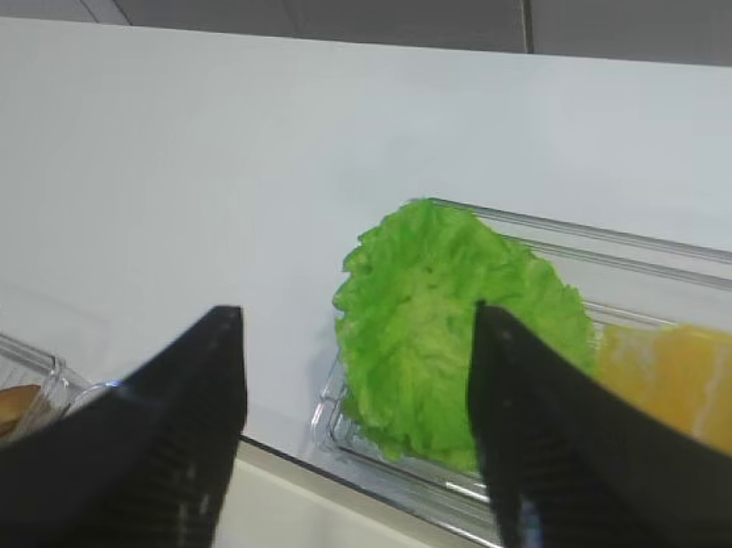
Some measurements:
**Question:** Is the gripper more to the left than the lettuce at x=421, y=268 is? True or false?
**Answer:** true

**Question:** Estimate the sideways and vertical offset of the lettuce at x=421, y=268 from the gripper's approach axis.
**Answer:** 0.031 m to the right; 0.060 m down

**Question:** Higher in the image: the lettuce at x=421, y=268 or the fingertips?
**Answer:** the lettuce at x=421, y=268

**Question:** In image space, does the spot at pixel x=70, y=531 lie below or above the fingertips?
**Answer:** below

